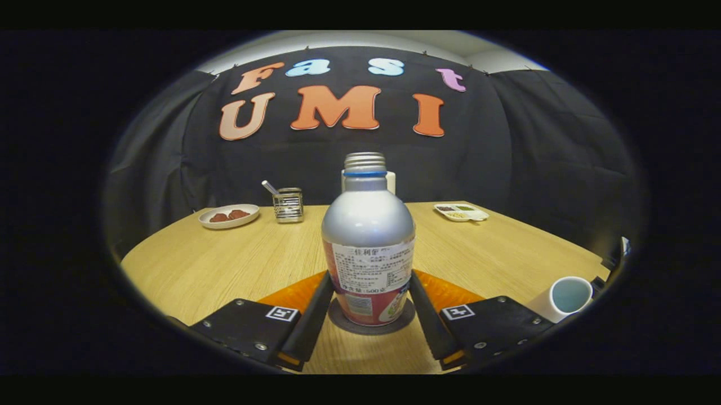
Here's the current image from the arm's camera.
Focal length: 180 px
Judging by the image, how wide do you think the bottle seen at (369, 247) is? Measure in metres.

0.057 metres

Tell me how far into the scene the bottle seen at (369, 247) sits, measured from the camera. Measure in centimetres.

9.9 centimetres

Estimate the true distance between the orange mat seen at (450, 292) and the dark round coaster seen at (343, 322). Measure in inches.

4.0 inches

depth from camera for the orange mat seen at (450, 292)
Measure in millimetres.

96 millimetres

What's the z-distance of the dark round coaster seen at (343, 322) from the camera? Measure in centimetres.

13.7 centimetres

